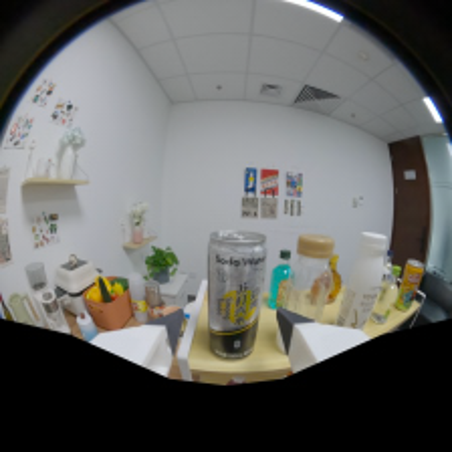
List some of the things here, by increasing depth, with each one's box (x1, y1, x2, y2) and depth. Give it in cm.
- silver soda can: [208, 230, 266, 359]; 13.7 cm
- white bottle: [337, 232, 387, 329]; 15.0 cm
- clear jar with lid: [287, 234, 335, 323]; 15.0 cm
- teal bottle: [268, 250, 293, 309]; 26.4 cm
- clear glass bottle: [327, 254, 341, 305]; 26.4 cm
- orange basket: [83, 289, 133, 331]; 48.6 cm
- white bottle: [127, 272, 149, 323]; 59.3 cm
- green potted plant: [145, 246, 180, 285]; 128.2 cm

